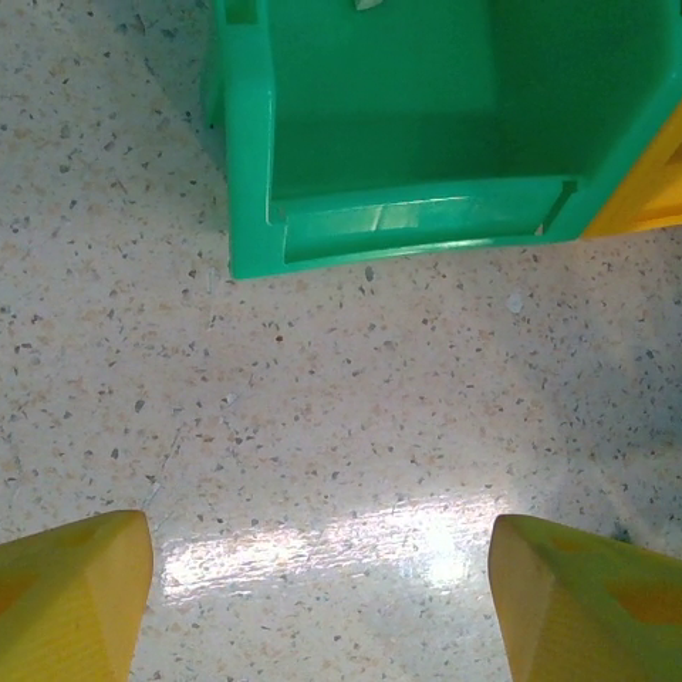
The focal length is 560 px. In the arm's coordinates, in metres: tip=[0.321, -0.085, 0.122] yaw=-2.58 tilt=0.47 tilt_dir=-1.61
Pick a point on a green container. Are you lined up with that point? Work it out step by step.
Green container: pixel (404, 127)
Where the gripper would land: (235, 408)
Offset right in the picture ≈ 0.062 m
Offset up in the picture ≈ 0.102 m
Picture right, in the arm's axes = (cos(yaw), sin(yaw)) = (cos(-2.58), sin(-2.58)) = (-0.846, -0.533)
Picture up, in the arm's axes = (-sin(yaw), cos(yaw)) = (0.533, -0.846)
Move = offset right · picture right + offset up · picture up = 0.062 · (-0.846, -0.533) + 0.102 · (0.533, -0.846) = (0.002, -0.119) m
Goal = tip + move = (0.321, -0.085) + (0.002, -0.119) = (0.323, -0.204) m
Length of the move = √(0.002² + (-0.119)²) = 0.119 m
Lined up (within 0.02 m)? 0.119 ≥ 0.02, so no
